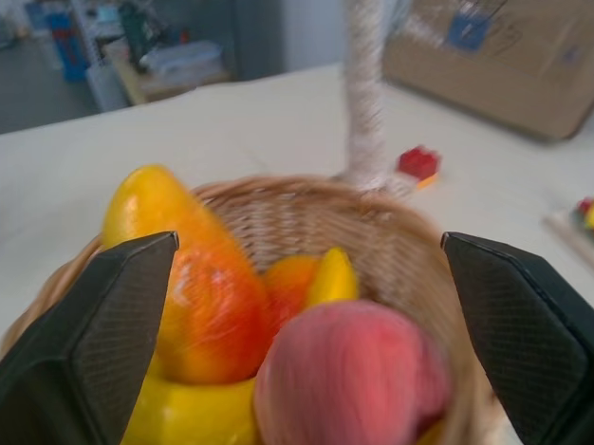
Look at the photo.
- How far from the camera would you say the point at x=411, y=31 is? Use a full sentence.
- The distance between the lens and the point at x=411, y=31 is 61.5 centimetres.
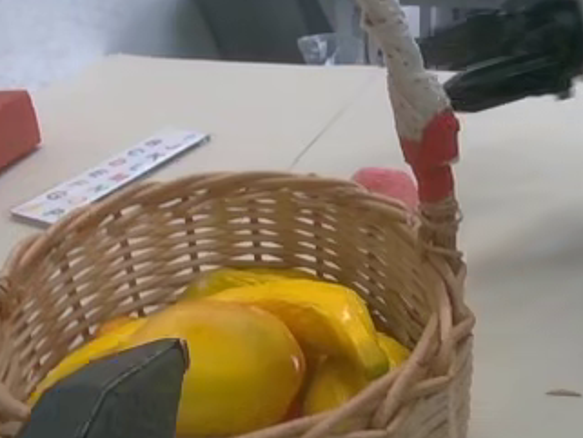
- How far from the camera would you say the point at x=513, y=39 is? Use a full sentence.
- The distance between the lens and the point at x=513, y=39 is 41.5 centimetres.
